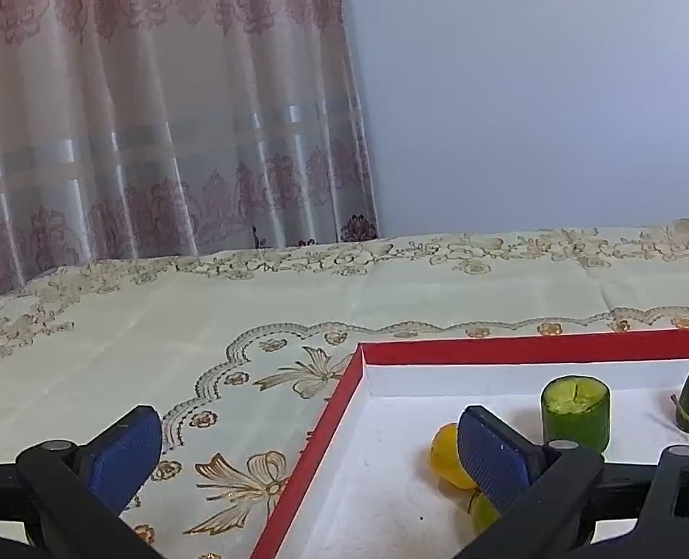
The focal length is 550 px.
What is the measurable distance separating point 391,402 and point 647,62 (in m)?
0.99

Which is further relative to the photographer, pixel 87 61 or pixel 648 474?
pixel 87 61

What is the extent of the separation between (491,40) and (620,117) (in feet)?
1.06

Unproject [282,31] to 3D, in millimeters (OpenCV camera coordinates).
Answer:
(-135, -567, 1161)

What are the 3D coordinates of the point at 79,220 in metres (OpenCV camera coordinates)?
(-0.440, -0.100, 0.838)

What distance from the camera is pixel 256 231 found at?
3.961 feet

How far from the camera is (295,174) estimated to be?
1259 mm

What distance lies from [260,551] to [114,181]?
0.89m

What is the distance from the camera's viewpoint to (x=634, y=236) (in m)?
0.56

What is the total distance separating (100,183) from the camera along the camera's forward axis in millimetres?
909

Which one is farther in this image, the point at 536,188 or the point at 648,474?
the point at 536,188

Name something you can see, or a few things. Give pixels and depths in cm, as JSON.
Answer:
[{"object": "plain pale wall", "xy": [572, 13], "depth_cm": 97.7}, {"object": "pink damask curtain", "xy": [21, 88], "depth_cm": 75.3}]

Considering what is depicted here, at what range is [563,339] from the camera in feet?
0.96

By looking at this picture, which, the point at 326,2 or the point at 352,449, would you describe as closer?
the point at 352,449

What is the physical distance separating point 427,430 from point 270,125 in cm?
103.2

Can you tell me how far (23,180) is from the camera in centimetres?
79.4

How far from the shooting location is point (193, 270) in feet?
2.03

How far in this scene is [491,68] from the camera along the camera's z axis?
44.19 inches
